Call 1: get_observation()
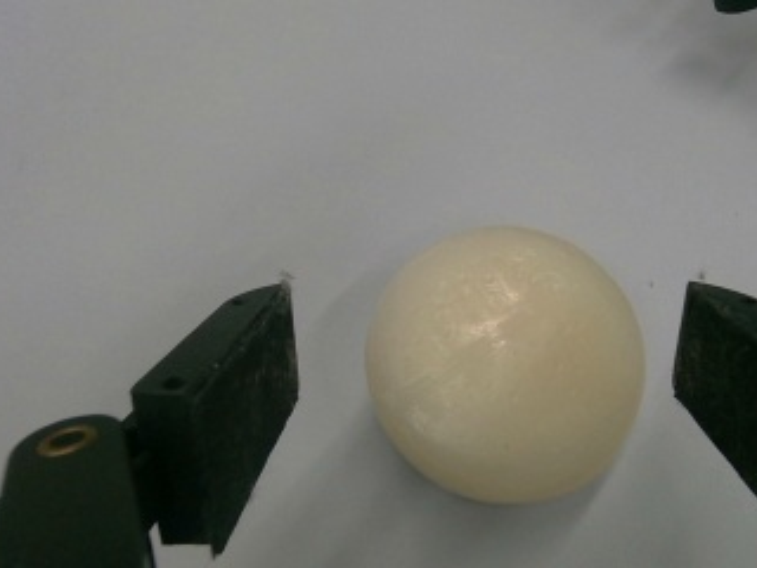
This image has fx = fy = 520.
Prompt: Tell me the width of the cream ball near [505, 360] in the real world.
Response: about 0.065 meters

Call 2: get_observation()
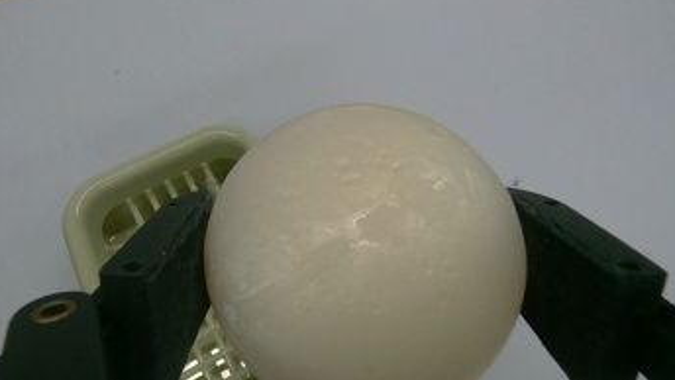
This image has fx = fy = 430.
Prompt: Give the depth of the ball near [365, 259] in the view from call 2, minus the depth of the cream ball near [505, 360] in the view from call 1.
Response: -0.044 meters

